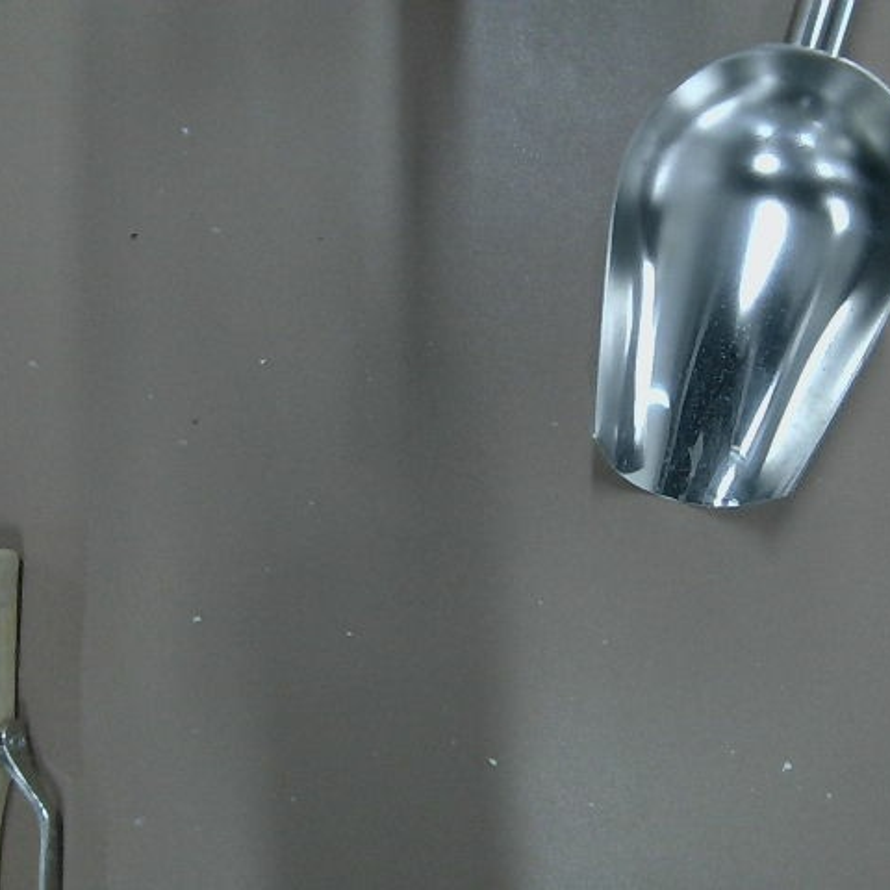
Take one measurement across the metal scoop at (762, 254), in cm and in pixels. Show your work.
Physical size ≈ 14.9 cm
Endpoints: (720, 507), (798, 41)
Apparent size = sqrt((798 - 720)^2 + (507 - 41)^2) = 472 px
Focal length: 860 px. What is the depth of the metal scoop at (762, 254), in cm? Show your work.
Distance = focal length * physical size / apparent size = 860 * 14.9 / 472 = 27.1 cm
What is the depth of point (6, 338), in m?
0.319
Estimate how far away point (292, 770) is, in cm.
30.9
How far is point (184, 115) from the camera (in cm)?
32.0
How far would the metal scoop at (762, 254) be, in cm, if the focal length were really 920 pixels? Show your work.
Distance = focal length * physical size / apparent size = 920 * 14.9 / 472 = 29.0 cm
